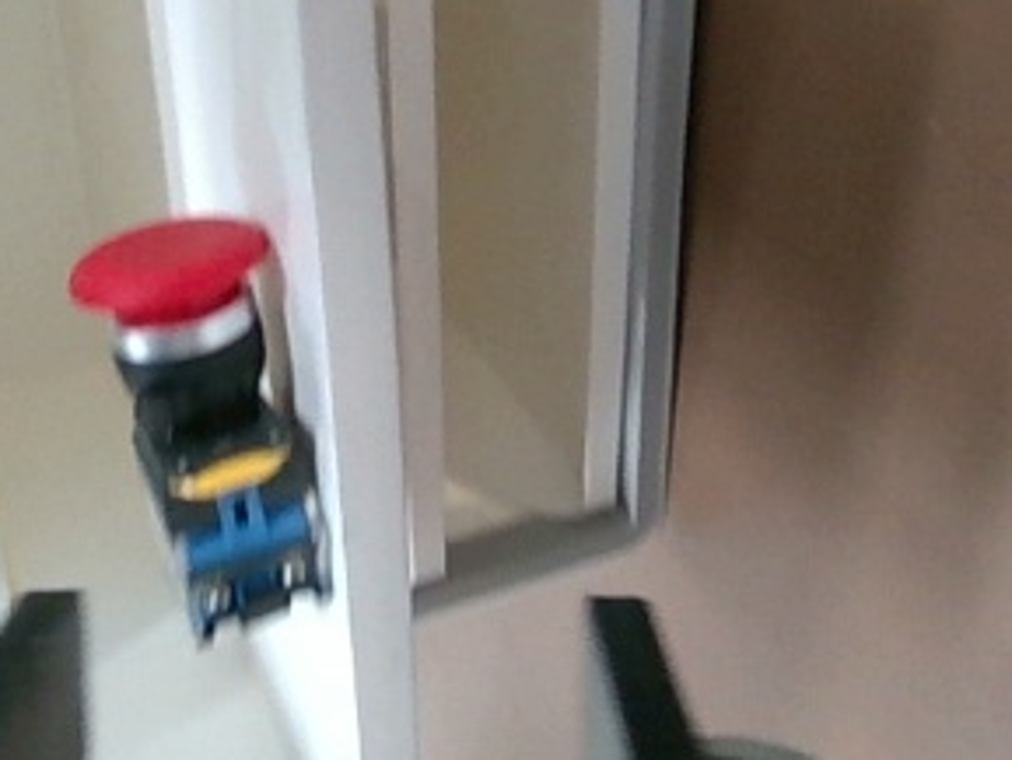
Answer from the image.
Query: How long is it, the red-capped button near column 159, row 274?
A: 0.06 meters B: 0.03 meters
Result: B: 0.03 meters
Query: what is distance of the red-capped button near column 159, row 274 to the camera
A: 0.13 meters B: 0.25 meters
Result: B: 0.25 meters
